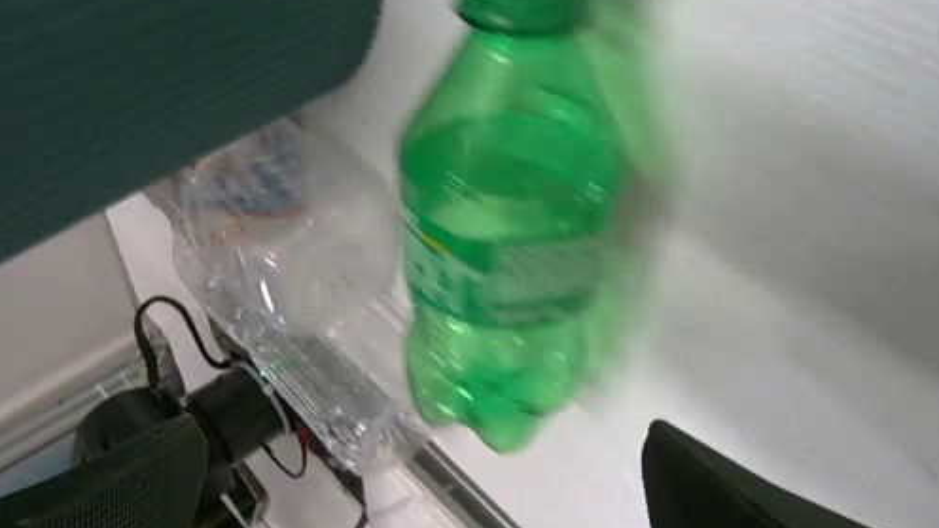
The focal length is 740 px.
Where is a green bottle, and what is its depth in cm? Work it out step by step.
Location: (510, 148)
Endpoints: (404, 182), (620, 174)
Apparent span = √((620 - 404)² + (182 - 174)²) = 216 px
Physical span ≈ 5.6 cm
Distance from the camera = focal length × physical span / apparent span = 740 × 5.6 / 216 = 19.2 cm
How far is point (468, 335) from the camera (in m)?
0.207
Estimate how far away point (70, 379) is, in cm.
83.5
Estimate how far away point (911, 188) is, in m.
0.155
